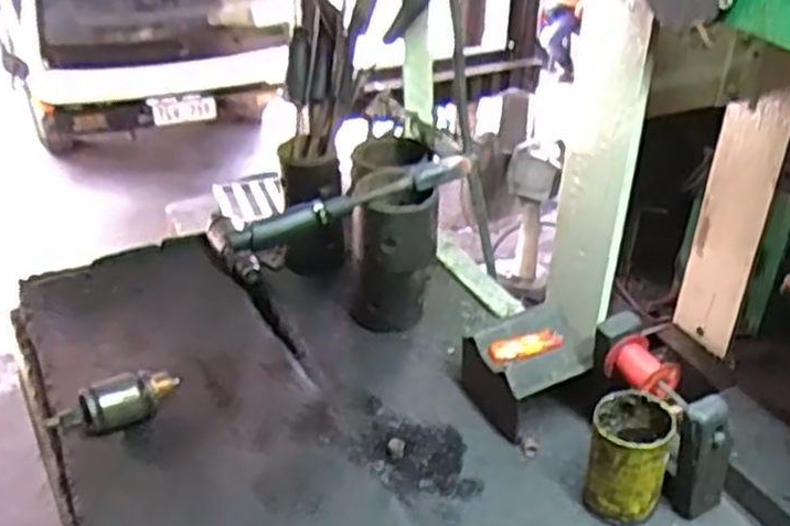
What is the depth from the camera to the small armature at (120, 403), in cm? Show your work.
Opposite edges: (44, 424), (181, 379)
Physical size across the view ≈ 15.7 cm
Apparent size = √((181 − 44)² + (424 − 379)²) = 144 px
Focal length ≈ 830 px
Distance from the camera = focal length × physical size / apparent size = 830 × 15.7 / 144 = 90.5 cm
